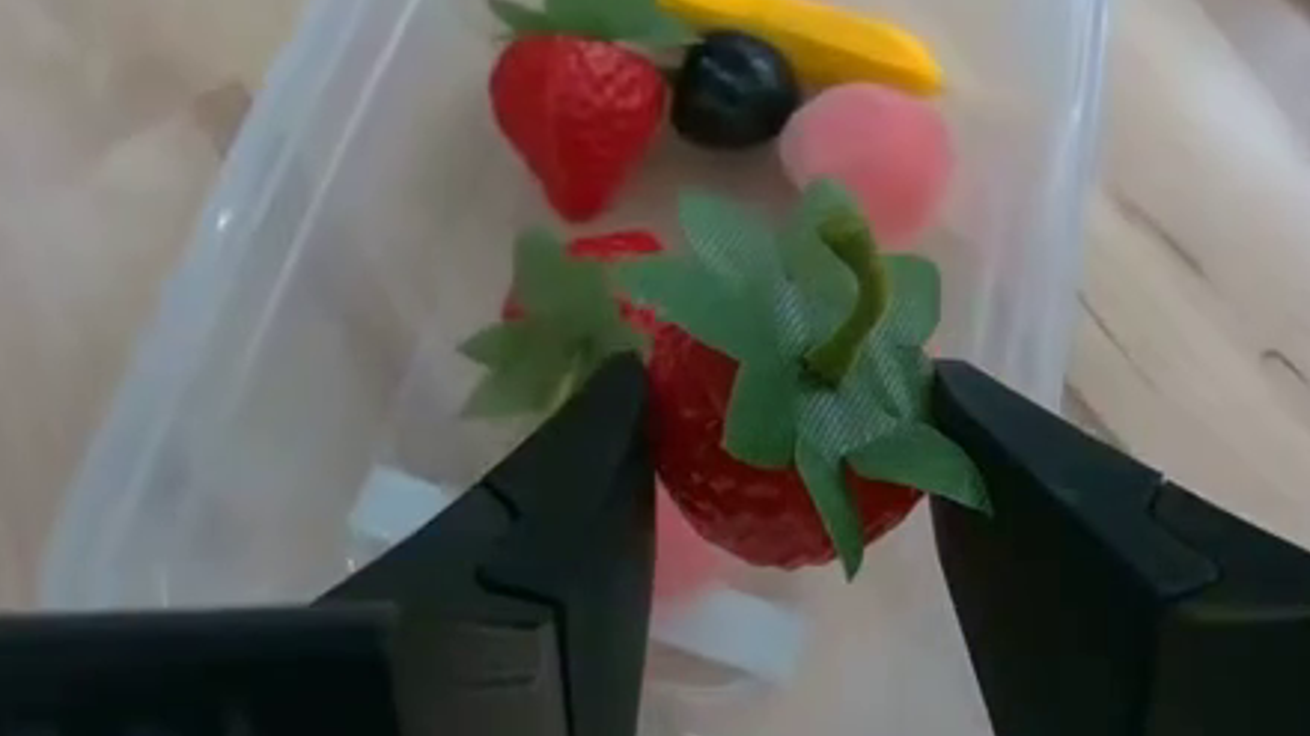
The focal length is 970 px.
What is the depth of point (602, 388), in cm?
9.6
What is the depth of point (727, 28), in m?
0.190
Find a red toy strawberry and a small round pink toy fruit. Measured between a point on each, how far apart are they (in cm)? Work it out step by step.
Red toy strawberry: at (579, 90), depth ≈ 17.3 cm
Small round pink toy fruit: at (867, 138), depth ≈ 17.5 cm
Offset across the image ≈ 5.2 cm
Depth offset = 17.5 − 17.3 = 0.2 cm
Distance = √(offset across the image² + depth offset²) = √(5.2² + 0.2²) = 5.2 cm
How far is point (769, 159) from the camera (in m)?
0.200
